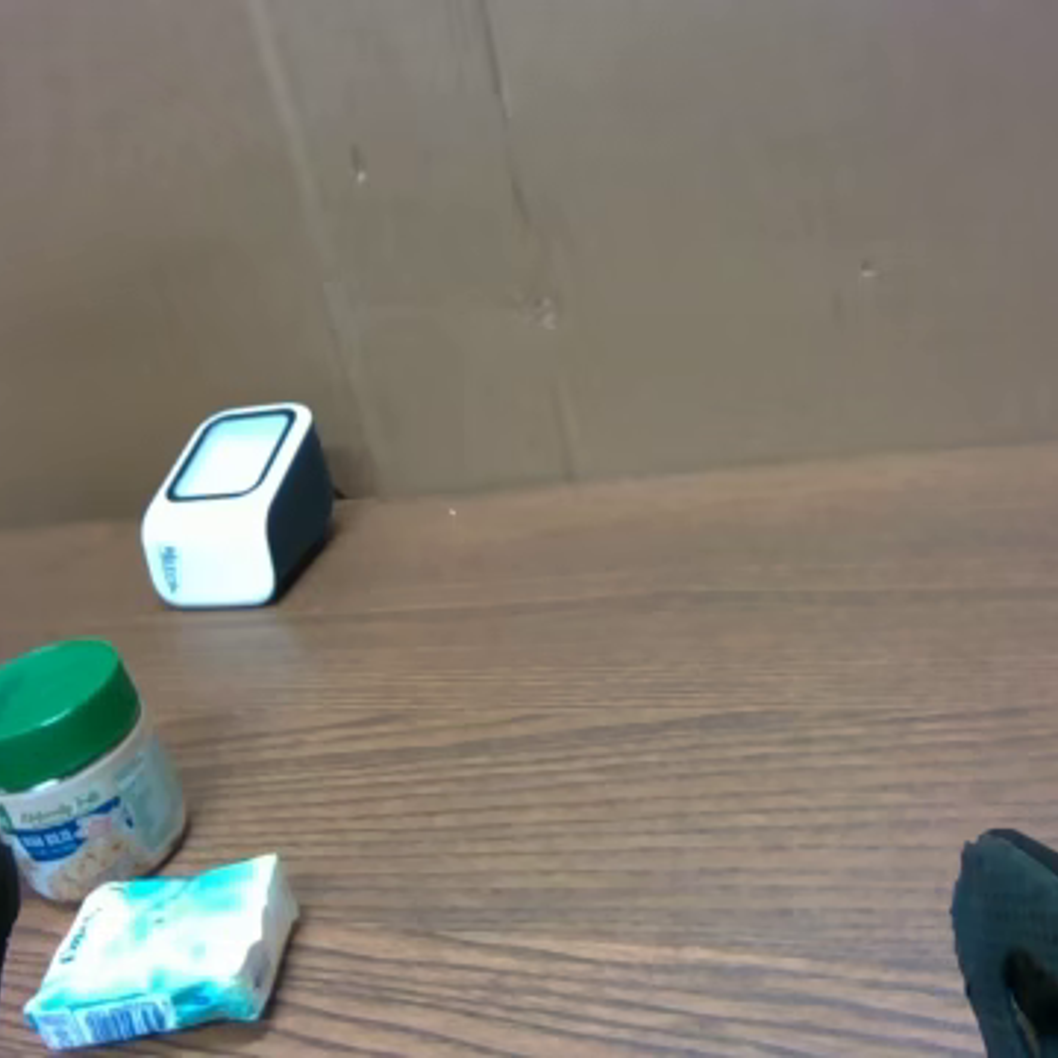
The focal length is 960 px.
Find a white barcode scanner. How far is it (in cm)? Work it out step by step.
Location: (233, 530)
Edges: (145, 516), (330, 498)
Span in pixels = √((330 - 145)² + (516 - 498)²) = 186 px
Actual span ≈ 11.5 cm
Distance = focal length · actual span / span in pixels = 960 · 11.5 / 186 = 59.4 cm
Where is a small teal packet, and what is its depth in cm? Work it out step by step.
Location: (168, 956)
Edges: (44, 975), (288, 933)
Span in pixels = √((288 - 44)² + (975 - 933)²) = 248 px
Actual span ≈ 7.8 cm
Distance = focal length · actual span / span in pixels = 960 · 7.8 / 248 = 30.2 cm
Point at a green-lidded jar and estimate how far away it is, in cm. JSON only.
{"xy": [57, 745], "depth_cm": 34.4}
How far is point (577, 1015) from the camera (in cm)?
28.7
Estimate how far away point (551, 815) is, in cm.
36.6
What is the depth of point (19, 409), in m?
0.77
